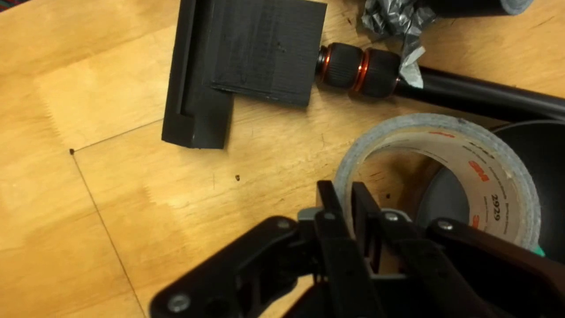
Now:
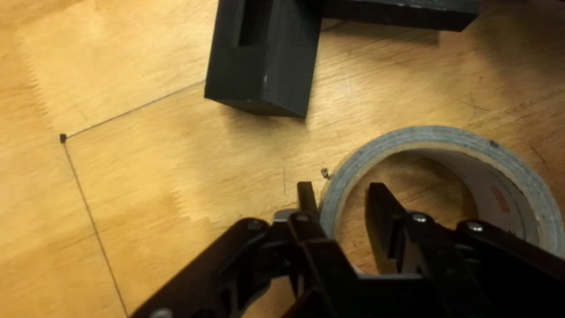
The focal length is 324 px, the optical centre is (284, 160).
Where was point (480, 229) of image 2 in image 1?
on the gripper
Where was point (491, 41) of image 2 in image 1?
[334, 104]
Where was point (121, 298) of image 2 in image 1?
[115, 250]
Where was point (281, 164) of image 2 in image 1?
[212, 172]
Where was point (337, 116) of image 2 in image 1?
[245, 144]
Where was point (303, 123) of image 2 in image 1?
[223, 148]
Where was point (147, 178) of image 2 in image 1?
[128, 178]
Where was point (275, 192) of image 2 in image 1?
[208, 188]
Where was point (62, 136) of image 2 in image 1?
[71, 150]
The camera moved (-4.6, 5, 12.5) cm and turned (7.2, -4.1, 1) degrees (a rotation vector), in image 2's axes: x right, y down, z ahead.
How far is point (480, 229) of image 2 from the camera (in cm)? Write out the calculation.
Same point in image 1: it moves with the camera, so can't triangulate
Estimated depth ≈ 11.8 cm
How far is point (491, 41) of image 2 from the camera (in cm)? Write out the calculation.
Same point in image 1: (334, 104)
Lens distortion: small
With the camera's turn undone = (334, 104) rotated by (-7.2, 4.1, -1) degrees = (357, 144)
Shift in x = 357 - 491 = -134 px
Pixels from centre = 357 - 284 = 73 px
Depth = (focal length × move right - pixels from centre × move ahead) / shift = (324 × (-4.6) - 73 × 12.5) / (-134) = (-1490.4 - 912.5) / (-134) = -2402.9 / (-134) = 17.9 cm
